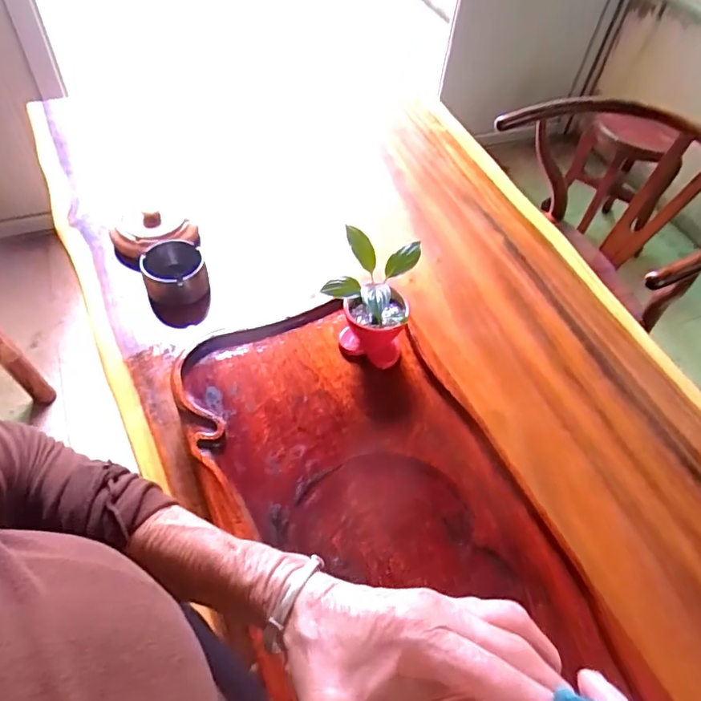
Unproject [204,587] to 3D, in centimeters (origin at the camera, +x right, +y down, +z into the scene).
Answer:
(-8.4, 13.6, 30.8)

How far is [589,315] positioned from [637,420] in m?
0.21

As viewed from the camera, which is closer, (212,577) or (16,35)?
(212,577)

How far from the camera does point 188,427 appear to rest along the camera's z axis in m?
0.57

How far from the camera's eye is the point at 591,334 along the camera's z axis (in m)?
0.84

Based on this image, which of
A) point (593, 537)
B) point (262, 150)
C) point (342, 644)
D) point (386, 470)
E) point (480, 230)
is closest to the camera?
point (342, 644)

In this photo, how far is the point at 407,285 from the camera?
0.85m

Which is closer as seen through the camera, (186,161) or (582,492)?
(582,492)

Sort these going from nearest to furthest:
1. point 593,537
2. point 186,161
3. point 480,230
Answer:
point 593,537 → point 480,230 → point 186,161

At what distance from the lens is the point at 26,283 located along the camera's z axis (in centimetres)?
168.7

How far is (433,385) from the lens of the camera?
0.64m

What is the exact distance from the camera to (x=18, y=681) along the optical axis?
0.541 feet

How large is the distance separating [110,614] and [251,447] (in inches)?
14.30

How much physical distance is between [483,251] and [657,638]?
0.59 metres

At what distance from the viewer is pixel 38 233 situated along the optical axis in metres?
1.68

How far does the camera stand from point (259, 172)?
121.9cm

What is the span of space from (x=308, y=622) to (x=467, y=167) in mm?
1078

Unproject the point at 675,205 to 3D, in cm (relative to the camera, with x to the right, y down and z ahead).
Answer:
(84.1, -37.4, 138.8)

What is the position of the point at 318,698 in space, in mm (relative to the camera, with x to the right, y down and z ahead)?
(-15, 163, 251)

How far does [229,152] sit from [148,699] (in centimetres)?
114.6

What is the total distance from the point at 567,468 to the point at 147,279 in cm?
59.6

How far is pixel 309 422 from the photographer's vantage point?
589 mm
